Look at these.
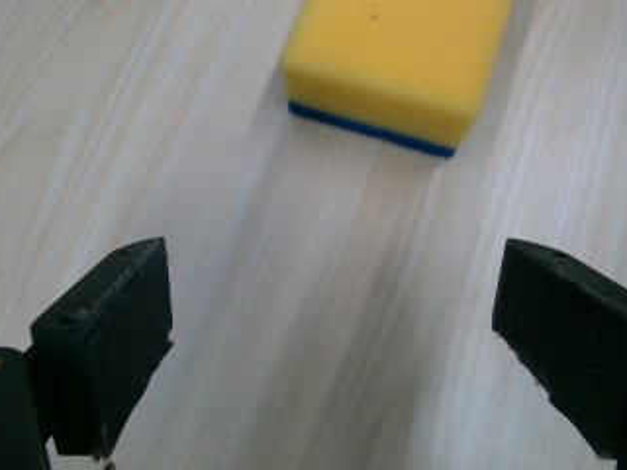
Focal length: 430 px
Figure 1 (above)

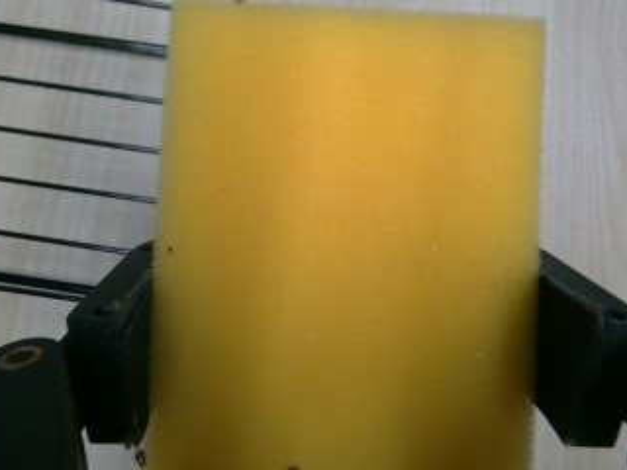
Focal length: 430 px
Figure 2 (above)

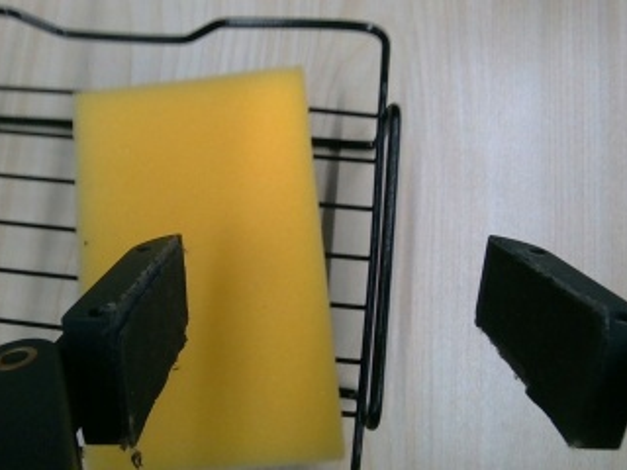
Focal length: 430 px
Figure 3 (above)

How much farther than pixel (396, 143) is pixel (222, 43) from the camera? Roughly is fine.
0.05 m
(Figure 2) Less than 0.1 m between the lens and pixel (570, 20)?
No
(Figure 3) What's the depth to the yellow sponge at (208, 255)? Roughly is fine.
0.13 m
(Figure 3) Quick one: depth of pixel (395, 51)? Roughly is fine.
0.20 m
